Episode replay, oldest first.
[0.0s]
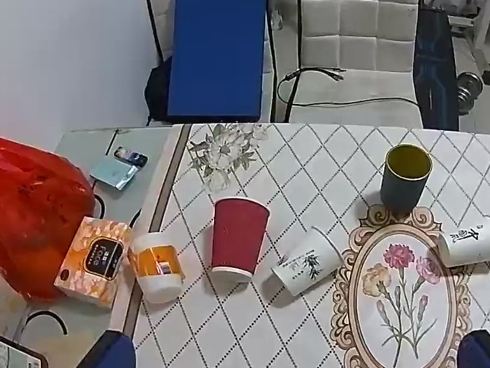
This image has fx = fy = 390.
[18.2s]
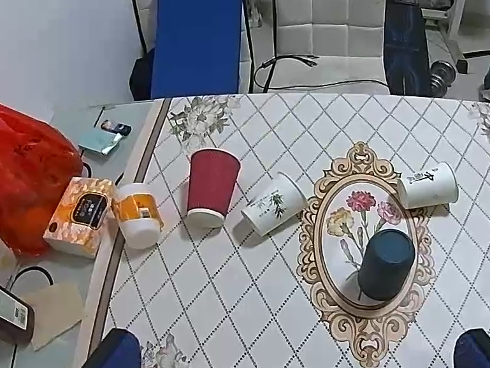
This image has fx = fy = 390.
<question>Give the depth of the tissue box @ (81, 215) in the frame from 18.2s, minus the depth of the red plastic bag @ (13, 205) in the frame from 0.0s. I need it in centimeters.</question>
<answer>9.7</answer>
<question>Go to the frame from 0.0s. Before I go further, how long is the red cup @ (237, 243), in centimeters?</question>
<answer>11.7</answer>
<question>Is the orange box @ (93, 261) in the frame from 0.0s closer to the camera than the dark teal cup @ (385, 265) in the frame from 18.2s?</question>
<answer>No</answer>
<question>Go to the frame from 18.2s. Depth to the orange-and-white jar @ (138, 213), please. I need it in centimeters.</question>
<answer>58.6</answer>
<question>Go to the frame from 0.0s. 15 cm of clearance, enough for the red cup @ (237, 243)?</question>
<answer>Yes</answer>
